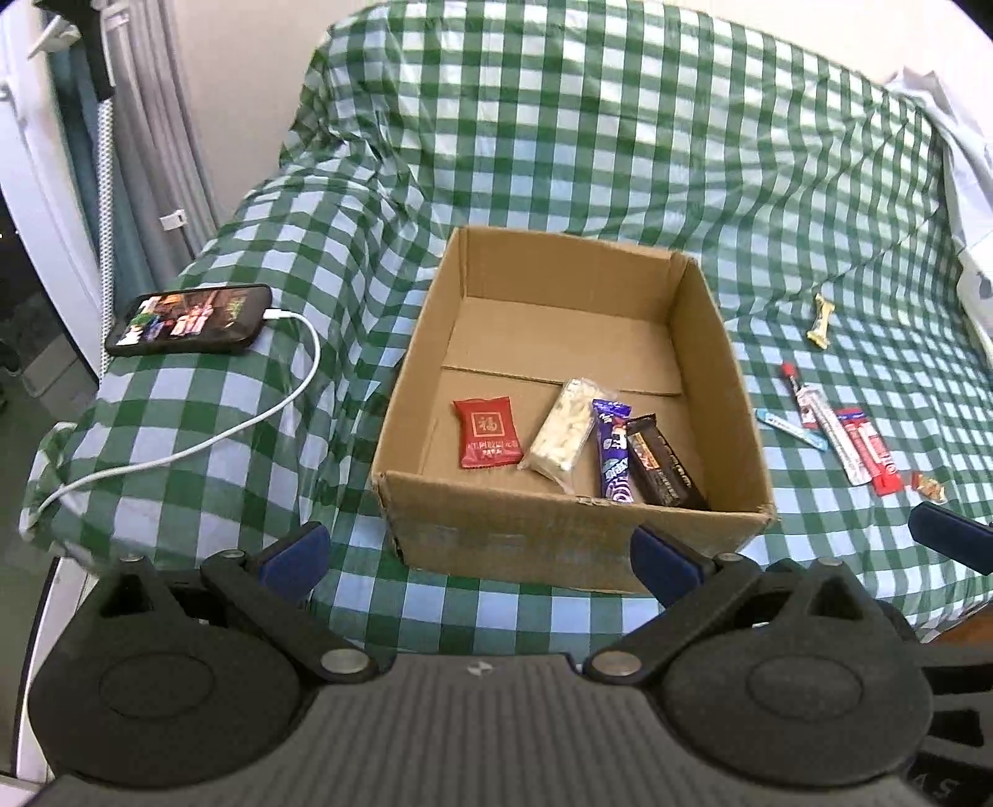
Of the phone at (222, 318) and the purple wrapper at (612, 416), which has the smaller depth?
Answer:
the phone
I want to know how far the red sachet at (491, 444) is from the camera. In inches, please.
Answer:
16.1 in
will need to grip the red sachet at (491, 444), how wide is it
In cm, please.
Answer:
4.9 cm
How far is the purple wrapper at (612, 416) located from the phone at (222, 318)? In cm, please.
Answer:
34.4 cm
